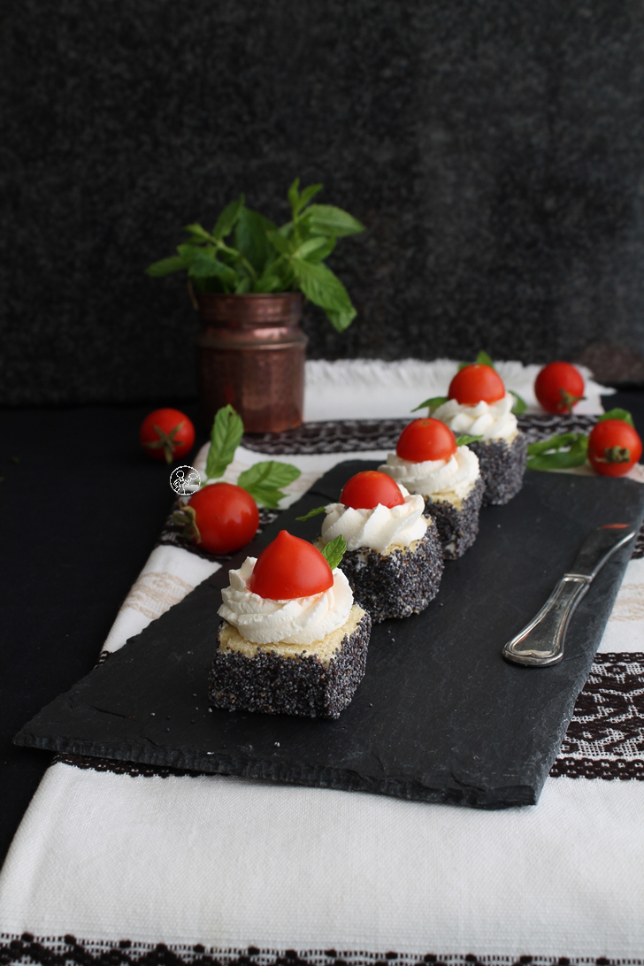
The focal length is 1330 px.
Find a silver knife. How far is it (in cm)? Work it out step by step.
Location: (566, 600)
Opposite edges: (521, 663), (619, 524)
Span in the image = sqrt((619 - 521)^2 + (663 - 524)^2) = 170 px
Physical span ≈ 6.6 cm
Depth = focal length * physical span / span in the image = 1330 * 6.6 / 170 = 51.6 cm
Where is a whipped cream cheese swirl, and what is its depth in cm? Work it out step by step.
Location: (284, 612)
Opposite edges: (219, 608), (348, 613)
Span in the image = sqrt((348 - 219)^2 + (613 - 608)^2) = 129 px
Physical span ≈ 4.4 cm
Depth = focal length * physical span / span in the image = 1330 * 4.4 / 129 = 45.4 cm
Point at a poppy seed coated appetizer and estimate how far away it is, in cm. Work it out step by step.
Location: (289, 634)
Opposite edges: (276, 712), (305, 542)
Span in the image = sqrt((305 - 276)^2 + (712 - 542)^2) = 172 px
Physical span ≈ 5.8 cm
Depth = focal length * physical span / span in the image = 1330 * 5.8 / 172 = 44.8 cm
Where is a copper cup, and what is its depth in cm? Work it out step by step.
Location: (252, 358)
Opposite edges: (241, 295), (264, 432)
Span in the image = sqrt((264 - 241)^2 + (432 - 295)^2) = 139 px
Physical span ≈ 8.2 cm
Depth = focal length * physical span / span in the image = 1330 * 8.2 / 139 = 78.5 cm
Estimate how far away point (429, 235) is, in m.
0.940
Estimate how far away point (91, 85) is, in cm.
88.5
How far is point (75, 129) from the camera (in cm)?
89.3
